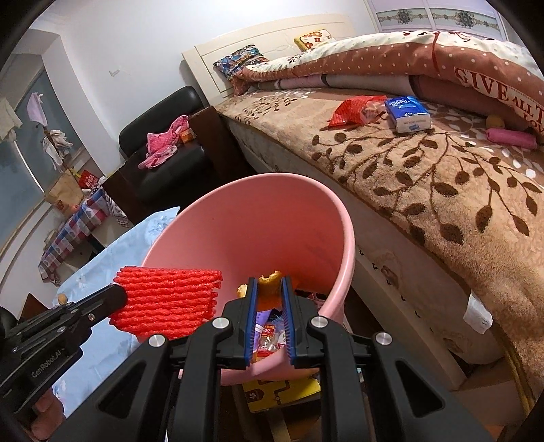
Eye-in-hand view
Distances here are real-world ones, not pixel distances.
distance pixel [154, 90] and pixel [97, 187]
roughly 969 millimetres
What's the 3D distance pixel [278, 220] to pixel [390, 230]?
Somewhere around 139 millimetres.
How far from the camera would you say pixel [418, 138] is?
Roughly 200 millimetres from the viewpoint.
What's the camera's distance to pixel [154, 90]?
1332 millimetres from the camera.
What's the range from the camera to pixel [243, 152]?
Its depth is about 1219 millimetres.
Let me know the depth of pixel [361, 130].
Approximately 266 millimetres.
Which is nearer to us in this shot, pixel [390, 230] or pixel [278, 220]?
Pixel [390, 230] is closer to the camera.
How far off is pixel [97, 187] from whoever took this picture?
Close to 1171 millimetres.
